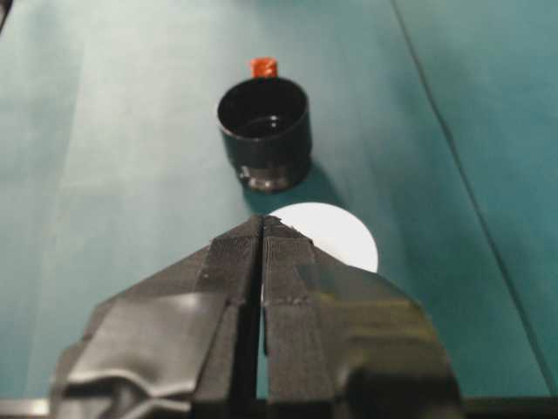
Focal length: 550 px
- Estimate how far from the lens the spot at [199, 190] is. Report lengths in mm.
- 457 mm
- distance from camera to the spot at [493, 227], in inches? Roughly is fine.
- 16 in
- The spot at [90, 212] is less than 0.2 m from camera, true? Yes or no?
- No
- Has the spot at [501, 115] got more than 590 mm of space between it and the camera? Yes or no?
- No
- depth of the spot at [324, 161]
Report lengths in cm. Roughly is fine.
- 46 cm
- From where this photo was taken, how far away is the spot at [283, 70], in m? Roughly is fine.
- 0.54 m
